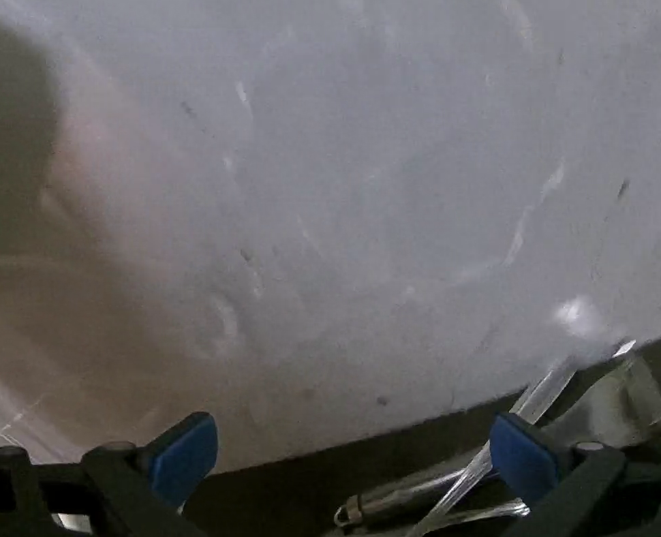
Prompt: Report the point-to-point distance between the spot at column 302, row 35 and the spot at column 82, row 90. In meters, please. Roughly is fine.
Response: 0.08 m

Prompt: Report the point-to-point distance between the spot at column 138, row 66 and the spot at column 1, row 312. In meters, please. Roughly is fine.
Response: 0.21 m

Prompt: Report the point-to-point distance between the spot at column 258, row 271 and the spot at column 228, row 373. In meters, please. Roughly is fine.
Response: 0.07 m

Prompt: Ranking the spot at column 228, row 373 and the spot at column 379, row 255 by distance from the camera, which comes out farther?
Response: the spot at column 228, row 373

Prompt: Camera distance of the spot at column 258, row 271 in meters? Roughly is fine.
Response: 0.19 m

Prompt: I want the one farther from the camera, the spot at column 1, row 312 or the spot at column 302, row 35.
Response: the spot at column 1, row 312

